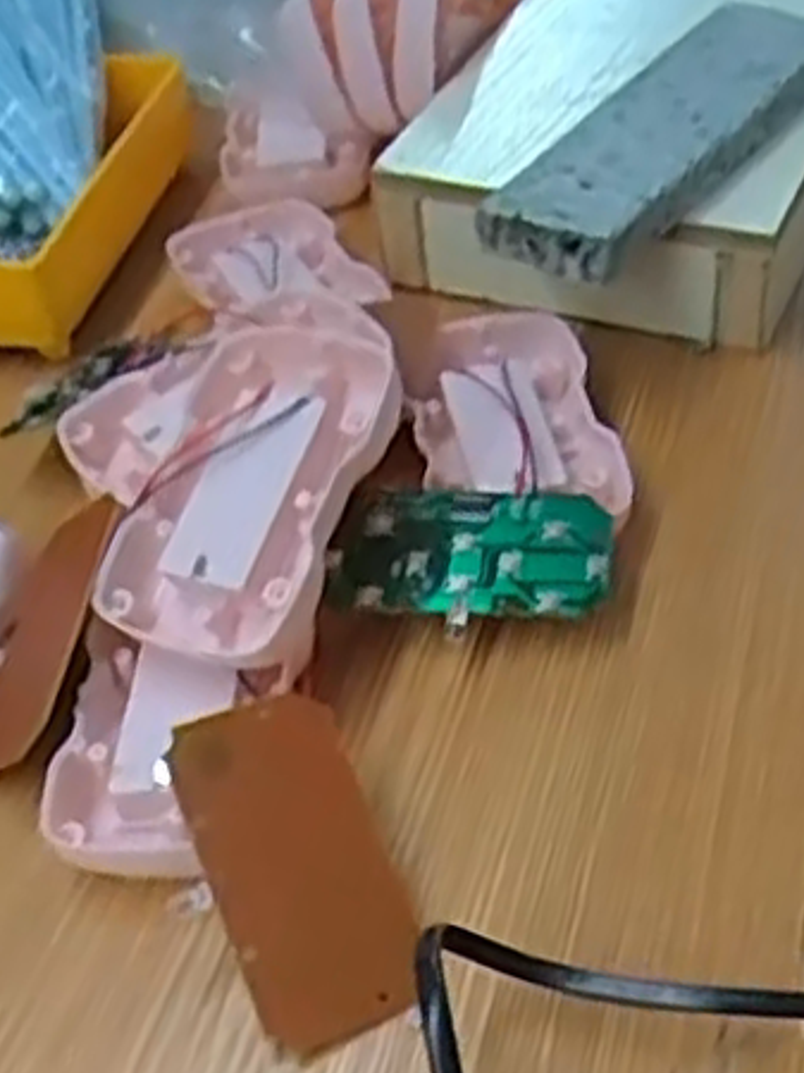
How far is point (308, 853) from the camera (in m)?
0.300
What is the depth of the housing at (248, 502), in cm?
35.1
